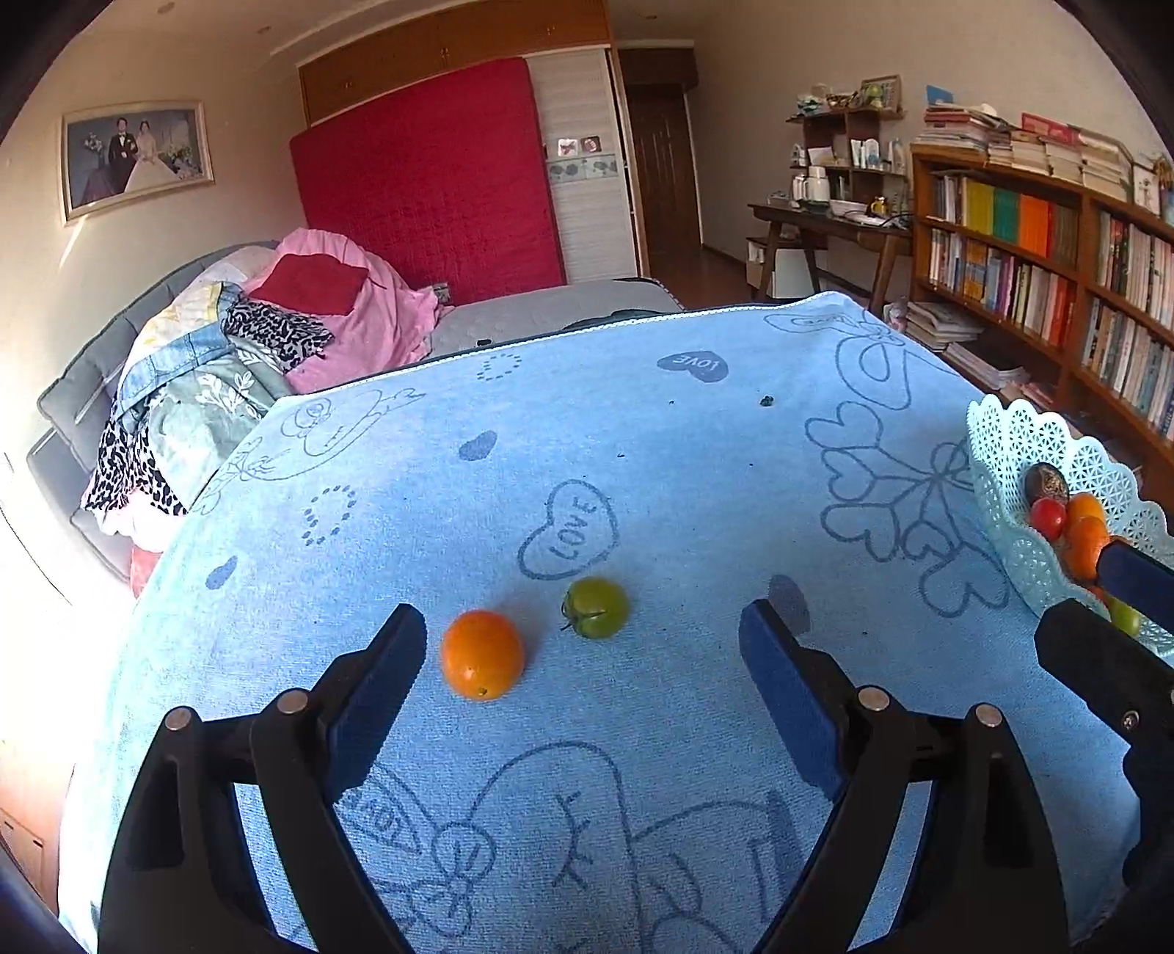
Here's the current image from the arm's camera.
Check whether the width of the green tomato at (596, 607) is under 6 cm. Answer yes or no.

Yes.

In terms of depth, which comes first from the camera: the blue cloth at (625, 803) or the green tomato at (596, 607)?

The blue cloth.

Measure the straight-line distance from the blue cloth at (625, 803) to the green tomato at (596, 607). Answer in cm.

8.6 cm.

